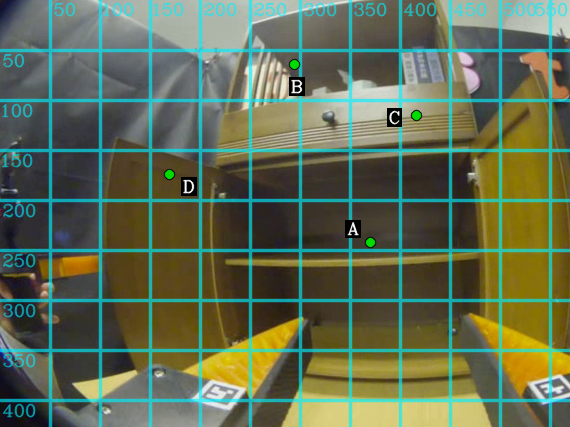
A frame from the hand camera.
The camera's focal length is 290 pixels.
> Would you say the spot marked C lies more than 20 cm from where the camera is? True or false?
true
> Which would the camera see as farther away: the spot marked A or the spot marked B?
spot marked B
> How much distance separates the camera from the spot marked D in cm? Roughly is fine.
49
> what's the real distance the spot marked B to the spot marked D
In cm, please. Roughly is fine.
71
